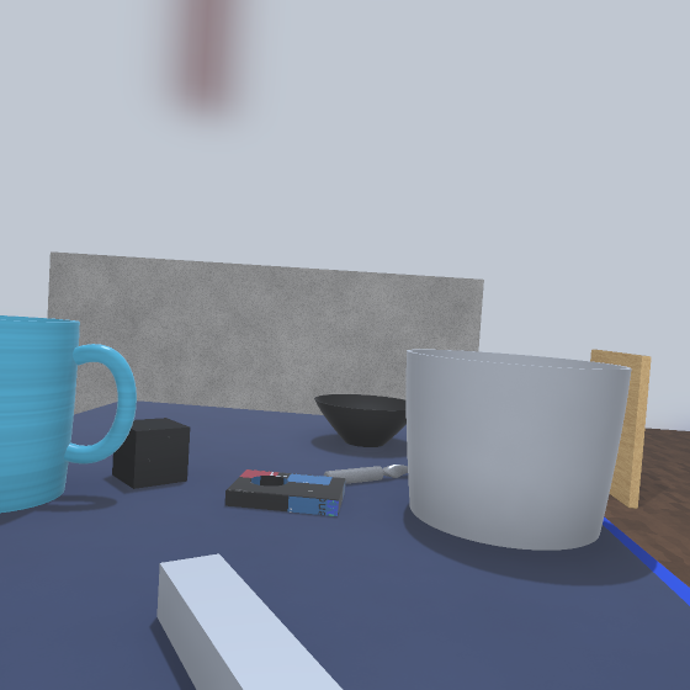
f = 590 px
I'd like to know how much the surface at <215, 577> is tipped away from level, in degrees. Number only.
0
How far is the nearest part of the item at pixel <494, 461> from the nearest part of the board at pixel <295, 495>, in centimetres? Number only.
3.8
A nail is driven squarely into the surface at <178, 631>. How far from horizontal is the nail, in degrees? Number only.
0
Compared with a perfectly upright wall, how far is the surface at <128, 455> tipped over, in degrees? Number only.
0
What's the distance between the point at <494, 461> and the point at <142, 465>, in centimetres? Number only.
20.1
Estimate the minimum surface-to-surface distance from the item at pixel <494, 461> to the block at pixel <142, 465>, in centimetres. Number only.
13.3
